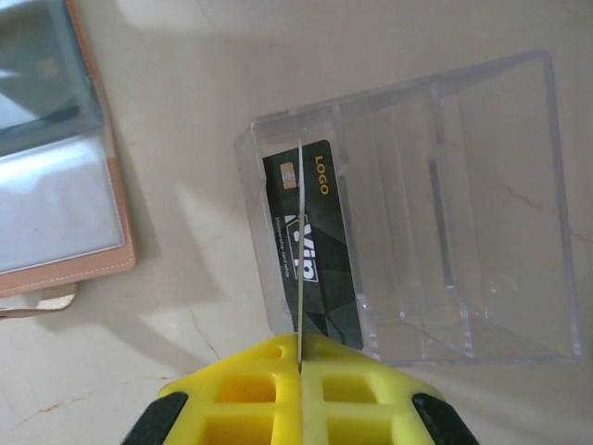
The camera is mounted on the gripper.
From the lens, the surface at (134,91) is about 18.8 cm away.
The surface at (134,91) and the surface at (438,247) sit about 17.5 cm from each other.
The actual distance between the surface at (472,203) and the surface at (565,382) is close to 10.4 cm.
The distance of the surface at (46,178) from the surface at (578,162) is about 26.7 cm.
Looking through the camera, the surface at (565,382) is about 18.4 cm away.
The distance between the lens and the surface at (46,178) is 19.1 cm.
